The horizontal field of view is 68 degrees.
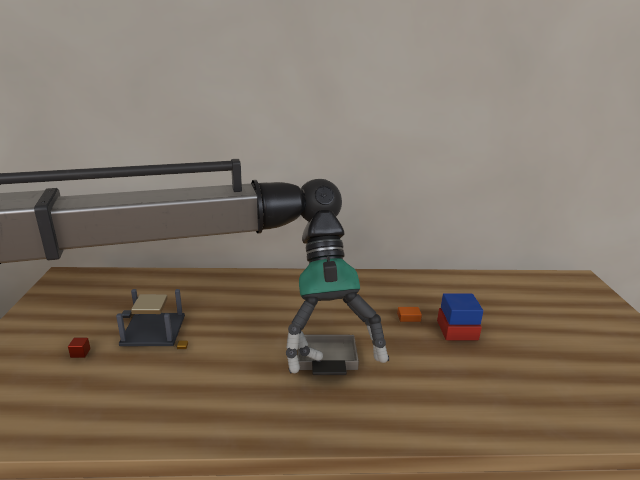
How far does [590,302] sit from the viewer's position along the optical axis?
0.962 metres

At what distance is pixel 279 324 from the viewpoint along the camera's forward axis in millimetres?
863

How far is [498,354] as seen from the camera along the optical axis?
80.4cm

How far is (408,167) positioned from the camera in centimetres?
117.5

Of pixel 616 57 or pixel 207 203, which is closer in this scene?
pixel 207 203

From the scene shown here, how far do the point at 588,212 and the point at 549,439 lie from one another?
2.612ft

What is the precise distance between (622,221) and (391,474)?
101.7 centimetres

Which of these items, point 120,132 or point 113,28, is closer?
point 113,28

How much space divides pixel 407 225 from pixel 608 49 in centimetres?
59.9

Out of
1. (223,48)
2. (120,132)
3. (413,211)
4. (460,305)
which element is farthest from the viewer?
(413,211)

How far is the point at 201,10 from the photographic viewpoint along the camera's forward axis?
3.307 feet

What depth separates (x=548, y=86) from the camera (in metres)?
1.104

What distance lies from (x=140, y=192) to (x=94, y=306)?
12.64 inches

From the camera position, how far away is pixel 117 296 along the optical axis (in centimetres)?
93.1

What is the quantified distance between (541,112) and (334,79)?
498mm

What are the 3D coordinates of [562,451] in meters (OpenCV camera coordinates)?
(0.318, 0.278, 0.626)

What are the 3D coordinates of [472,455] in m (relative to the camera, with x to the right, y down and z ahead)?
(0.197, 0.279, 0.617)

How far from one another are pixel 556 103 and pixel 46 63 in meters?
1.157

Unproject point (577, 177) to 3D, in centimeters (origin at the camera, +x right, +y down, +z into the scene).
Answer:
(65.0, -15.8, 120.4)

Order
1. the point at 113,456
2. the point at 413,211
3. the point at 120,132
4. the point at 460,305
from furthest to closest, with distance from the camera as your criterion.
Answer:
1. the point at 413,211
2. the point at 120,132
3. the point at 460,305
4. the point at 113,456

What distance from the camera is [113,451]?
60.6 centimetres

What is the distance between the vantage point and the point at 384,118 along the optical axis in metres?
1.121

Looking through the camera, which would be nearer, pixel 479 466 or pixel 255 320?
pixel 479 466
